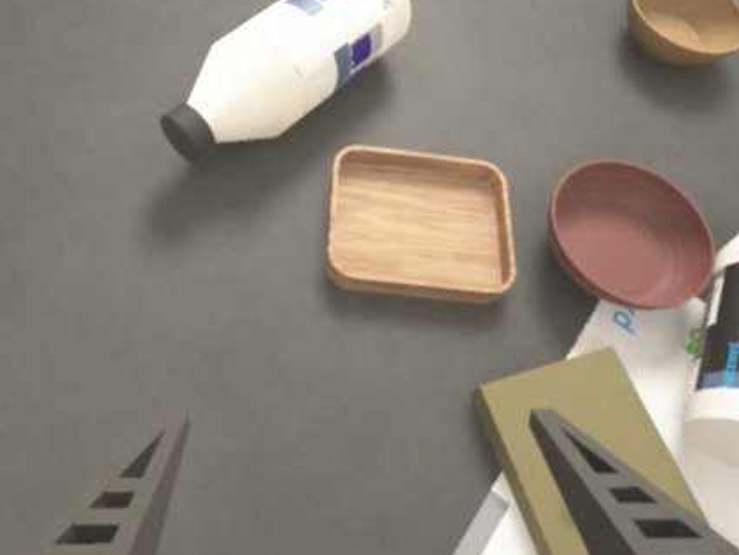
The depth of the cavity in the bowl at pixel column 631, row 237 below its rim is 2.2cm.
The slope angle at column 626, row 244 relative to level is 0°.
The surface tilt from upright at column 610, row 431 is 90°.
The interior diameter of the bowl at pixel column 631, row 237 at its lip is 8.9cm.
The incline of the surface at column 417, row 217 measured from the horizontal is 0°.
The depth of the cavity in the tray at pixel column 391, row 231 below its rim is 1.3cm.
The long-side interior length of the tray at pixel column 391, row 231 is 9.7cm.
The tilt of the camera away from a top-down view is 27°.
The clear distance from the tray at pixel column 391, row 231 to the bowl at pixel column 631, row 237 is 1.9cm.
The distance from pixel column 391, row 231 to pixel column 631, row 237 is 14.4cm.
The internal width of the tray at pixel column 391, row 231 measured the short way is 8.1cm.
